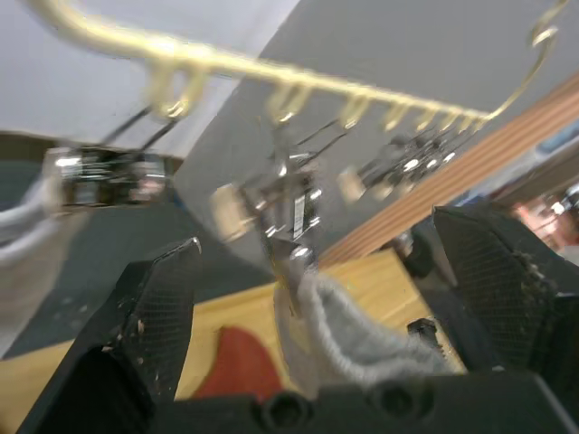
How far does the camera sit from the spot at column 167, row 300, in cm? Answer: 8.5 cm.
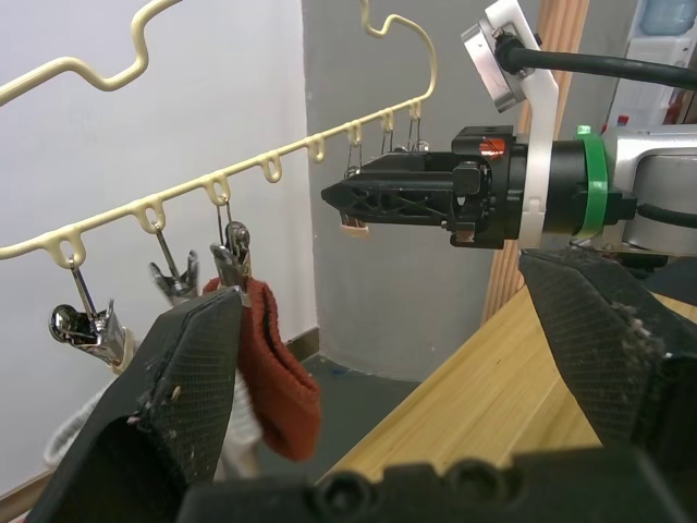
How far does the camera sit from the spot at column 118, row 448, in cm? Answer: 6.2 cm.
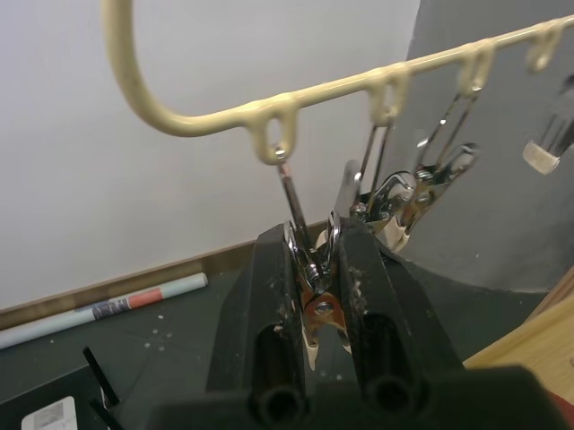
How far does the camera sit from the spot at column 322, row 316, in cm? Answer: 9.5 cm.
